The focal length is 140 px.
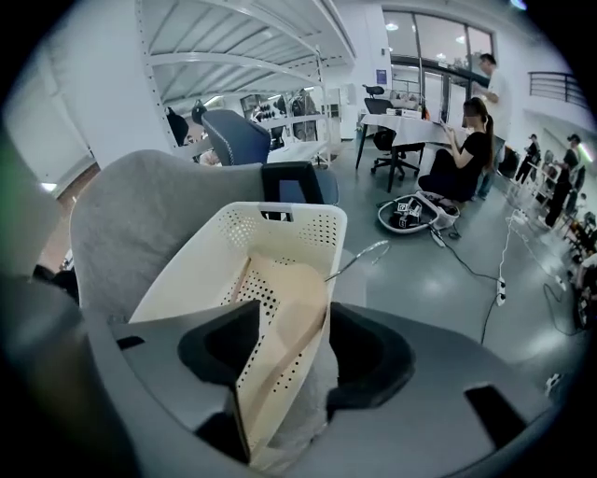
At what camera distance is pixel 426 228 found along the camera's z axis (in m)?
0.843

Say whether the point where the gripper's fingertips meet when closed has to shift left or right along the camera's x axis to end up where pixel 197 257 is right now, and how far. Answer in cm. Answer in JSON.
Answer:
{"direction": "left", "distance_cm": 18.1}

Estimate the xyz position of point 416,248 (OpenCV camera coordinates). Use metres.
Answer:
(0.780, 0.093, 0.757)

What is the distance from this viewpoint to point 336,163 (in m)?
2.146

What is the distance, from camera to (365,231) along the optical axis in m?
0.957

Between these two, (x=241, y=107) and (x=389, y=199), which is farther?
(x=241, y=107)

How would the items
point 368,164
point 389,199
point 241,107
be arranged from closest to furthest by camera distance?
point 389,199 → point 368,164 → point 241,107

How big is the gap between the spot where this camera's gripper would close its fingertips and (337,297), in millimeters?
172

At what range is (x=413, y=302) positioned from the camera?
0.552 metres

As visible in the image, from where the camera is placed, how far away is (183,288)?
207 millimetres

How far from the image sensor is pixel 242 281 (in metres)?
0.298

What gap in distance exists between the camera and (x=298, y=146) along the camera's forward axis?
5.642 feet

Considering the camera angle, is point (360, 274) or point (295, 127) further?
point (295, 127)

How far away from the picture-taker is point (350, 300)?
0.237 metres

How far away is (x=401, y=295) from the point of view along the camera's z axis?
600mm

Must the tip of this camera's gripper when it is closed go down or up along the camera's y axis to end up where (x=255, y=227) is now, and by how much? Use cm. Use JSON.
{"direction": "up", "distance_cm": 6.8}

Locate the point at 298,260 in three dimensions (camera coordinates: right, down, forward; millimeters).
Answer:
(4, 58, 304)

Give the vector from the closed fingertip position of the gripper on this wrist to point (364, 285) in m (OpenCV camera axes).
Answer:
(0.140, 0.047, 0.148)

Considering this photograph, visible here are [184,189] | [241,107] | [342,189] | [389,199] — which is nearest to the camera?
[184,189]

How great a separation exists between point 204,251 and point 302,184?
234 mm

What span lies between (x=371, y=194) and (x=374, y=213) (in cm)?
31.6

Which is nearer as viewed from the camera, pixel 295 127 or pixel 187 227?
pixel 187 227

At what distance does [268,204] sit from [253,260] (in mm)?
156

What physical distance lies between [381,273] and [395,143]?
3.666 ft

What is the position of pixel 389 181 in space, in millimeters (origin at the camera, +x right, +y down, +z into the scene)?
(928, -532, 1220)

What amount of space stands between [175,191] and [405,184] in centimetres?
190.9

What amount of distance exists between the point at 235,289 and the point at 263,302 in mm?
79
